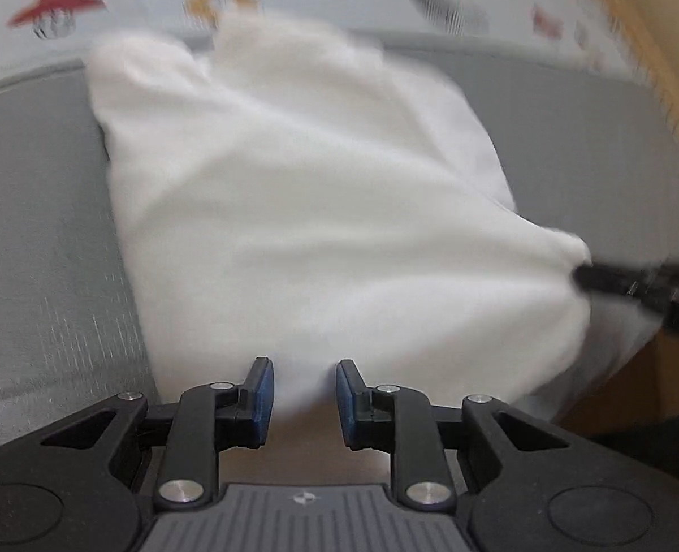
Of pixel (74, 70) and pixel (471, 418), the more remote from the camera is pixel (74, 70).
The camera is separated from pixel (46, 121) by 0.198 metres.
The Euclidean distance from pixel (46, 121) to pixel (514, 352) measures 0.291 metres.
